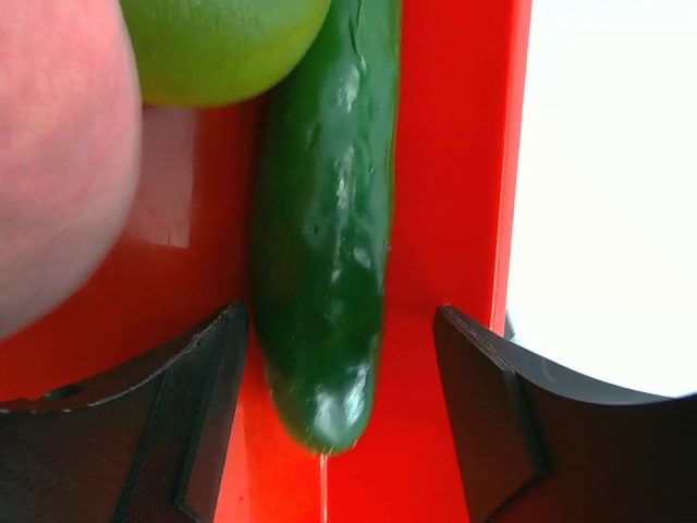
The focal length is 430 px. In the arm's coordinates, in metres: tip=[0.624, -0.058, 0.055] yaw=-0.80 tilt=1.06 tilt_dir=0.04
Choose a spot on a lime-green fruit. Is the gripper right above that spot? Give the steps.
Lime-green fruit: at (218, 44)
Going straight down, the gripper lands at: (339, 316)
Offset right in the image ≈ -0.063 m
Offset up in the image ≈ 0.068 m
Image right, in the arm's axes = (cos(yaw), sin(yaw)) = (cos(-0.80), sin(-0.80)) = (0.697, -0.717)
Image up, in the arm's axes = (-sin(yaw), cos(yaw)) = (0.717, 0.697)
Move = offset right * image right + offset up * image up = -0.063 * (0.697, -0.717) + 0.068 * (0.717, 0.697) = (0.005, 0.093) m
Goal = tip + move = (0.624, -0.058) + (0.005, 0.093) = (0.629, 0.035) m
Distance to move = sqrt(0.005^2 + 0.093^2) = 0.093 m
Lined up (within 0.02 m)? 0.093 >= 0.02, so no
